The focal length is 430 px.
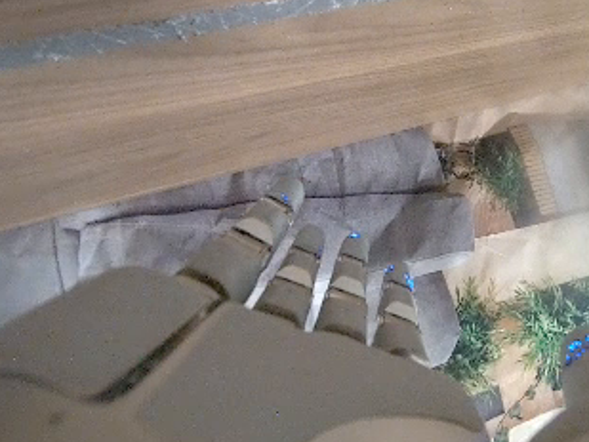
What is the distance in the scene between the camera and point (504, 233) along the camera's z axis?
476 mm

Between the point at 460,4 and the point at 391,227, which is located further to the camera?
the point at 391,227

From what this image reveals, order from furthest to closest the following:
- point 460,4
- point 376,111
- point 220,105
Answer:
1. point 376,111
2. point 220,105
3. point 460,4

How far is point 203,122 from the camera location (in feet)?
1.193

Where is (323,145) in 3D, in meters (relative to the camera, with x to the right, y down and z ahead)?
(0.036, -0.079, 0.486)

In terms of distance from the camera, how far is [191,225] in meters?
0.492

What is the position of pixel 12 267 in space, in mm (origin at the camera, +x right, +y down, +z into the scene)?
(-264, 42, 476)

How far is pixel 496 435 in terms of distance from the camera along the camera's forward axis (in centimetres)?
43.4

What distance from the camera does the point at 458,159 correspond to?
504 millimetres

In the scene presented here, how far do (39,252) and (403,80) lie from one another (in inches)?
15.27

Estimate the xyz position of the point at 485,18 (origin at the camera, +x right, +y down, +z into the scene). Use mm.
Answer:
(148, -146, 310)

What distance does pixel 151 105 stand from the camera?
1.047 ft

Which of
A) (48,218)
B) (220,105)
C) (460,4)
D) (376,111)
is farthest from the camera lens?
(48,218)

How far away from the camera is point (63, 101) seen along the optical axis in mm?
292

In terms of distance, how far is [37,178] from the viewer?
0.383 meters

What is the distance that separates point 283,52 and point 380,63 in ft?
0.296

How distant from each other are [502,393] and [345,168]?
0.988ft

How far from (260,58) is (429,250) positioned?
289mm

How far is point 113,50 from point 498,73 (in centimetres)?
35.4

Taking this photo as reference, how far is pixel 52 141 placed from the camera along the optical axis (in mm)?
334

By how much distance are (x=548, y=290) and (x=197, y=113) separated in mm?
425

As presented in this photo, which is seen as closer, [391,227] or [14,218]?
[14,218]
